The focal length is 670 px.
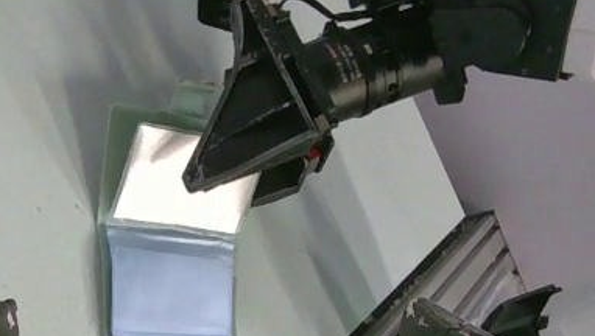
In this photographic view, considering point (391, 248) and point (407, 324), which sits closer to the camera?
point (407, 324)

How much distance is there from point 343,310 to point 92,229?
23.9 cm

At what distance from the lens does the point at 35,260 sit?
13.79 inches

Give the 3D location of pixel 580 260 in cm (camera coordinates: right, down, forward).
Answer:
(31.1, 10.6, 78.1)

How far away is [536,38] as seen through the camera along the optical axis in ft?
1.290

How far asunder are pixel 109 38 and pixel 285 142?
150mm

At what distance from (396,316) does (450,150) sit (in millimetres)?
282

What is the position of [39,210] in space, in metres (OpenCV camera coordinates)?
(-0.145, 0.024, 0.363)

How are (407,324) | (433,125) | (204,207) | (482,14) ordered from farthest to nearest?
1. (433,125)
2. (204,207)
3. (482,14)
4. (407,324)

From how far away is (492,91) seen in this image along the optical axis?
0.768 m

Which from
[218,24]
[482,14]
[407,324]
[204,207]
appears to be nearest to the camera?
[407,324]

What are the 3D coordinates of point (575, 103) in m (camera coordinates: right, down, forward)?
(0.280, -0.063, 0.732)

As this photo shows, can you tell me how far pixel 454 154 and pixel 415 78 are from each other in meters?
0.392

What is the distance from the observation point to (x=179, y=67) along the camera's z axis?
490mm

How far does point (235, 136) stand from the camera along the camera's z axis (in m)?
0.389

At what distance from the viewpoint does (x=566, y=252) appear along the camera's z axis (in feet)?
2.580

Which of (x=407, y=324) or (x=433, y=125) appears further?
(x=433, y=125)

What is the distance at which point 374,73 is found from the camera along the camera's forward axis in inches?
16.93

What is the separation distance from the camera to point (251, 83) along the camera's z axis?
39.7 centimetres

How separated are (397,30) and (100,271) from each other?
0.773 ft

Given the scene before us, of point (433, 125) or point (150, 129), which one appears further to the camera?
point (433, 125)

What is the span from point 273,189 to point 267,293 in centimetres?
8.1

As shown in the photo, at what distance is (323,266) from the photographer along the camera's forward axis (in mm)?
543
